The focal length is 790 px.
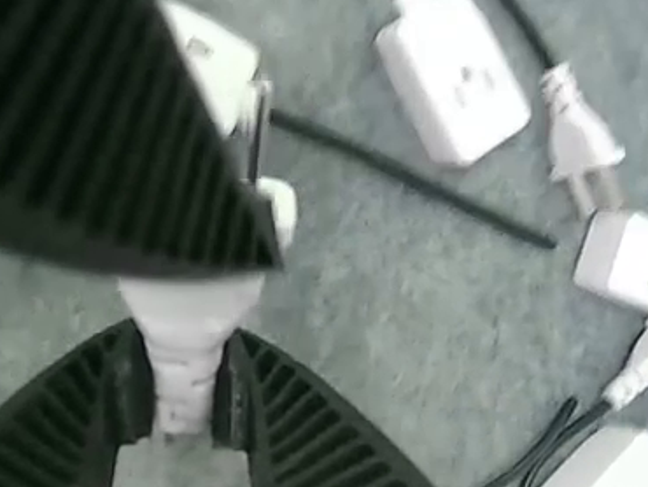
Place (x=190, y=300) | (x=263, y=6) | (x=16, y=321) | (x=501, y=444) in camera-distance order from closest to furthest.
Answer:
(x=190, y=300)
(x=16, y=321)
(x=263, y=6)
(x=501, y=444)

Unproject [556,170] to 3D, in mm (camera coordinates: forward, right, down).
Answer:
(297, 84, -26)

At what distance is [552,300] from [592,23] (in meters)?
0.103

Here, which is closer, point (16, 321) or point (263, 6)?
point (16, 321)

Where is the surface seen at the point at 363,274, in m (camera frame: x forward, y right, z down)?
(0.264, 0.013, 0.010)

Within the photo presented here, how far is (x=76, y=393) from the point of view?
4.28 inches

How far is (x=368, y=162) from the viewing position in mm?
263

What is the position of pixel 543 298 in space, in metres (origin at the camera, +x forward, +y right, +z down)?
(0.296, 0.079, 0.020)

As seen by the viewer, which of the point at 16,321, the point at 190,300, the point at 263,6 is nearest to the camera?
the point at 190,300

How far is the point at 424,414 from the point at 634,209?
117mm

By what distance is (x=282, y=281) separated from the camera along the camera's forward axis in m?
0.251

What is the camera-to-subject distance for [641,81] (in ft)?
1.031

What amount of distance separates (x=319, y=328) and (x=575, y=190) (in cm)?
10.9

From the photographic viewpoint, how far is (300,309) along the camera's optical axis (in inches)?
9.99

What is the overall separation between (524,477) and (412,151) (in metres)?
0.126

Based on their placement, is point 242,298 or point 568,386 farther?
point 568,386

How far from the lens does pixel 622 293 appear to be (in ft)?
0.962

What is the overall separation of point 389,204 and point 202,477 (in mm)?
107

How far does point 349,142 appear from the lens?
0.850 ft

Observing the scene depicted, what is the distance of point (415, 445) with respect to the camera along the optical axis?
0.274m

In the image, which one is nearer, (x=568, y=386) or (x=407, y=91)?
(x=407, y=91)

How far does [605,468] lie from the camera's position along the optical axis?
11.69 inches

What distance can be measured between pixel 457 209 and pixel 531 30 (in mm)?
70
